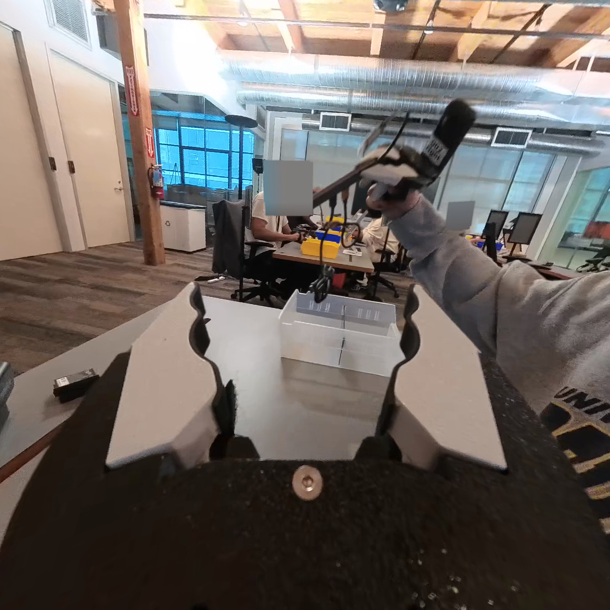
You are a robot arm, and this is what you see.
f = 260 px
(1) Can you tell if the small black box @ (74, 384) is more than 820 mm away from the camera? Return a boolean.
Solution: false
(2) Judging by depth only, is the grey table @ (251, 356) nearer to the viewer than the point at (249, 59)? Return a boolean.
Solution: true
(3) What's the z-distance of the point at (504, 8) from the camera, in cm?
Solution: 289 cm
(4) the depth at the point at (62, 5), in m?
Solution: 3.04 m
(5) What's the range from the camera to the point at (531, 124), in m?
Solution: 4.35 m
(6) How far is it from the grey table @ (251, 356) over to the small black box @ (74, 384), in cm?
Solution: 30 cm
